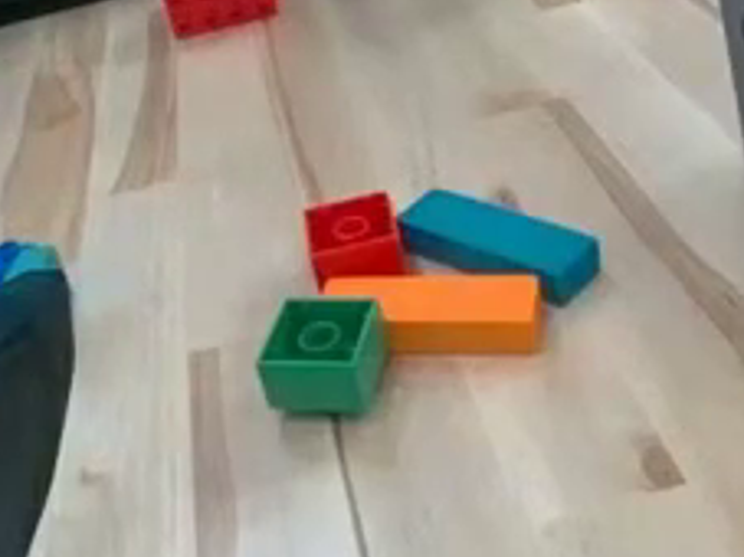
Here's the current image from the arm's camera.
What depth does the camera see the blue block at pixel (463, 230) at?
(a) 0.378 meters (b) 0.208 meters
(a) 0.378 meters

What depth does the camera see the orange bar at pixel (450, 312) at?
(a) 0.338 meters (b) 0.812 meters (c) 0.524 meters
(a) 0.338 meters

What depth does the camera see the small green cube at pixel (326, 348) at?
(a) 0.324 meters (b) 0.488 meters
(a) 0.324 meters

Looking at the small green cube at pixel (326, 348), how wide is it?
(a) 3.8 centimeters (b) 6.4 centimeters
(a) 3.8 centimeters

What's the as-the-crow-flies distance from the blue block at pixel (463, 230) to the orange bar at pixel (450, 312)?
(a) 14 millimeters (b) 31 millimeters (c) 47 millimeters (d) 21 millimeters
(c) 47 millimeters

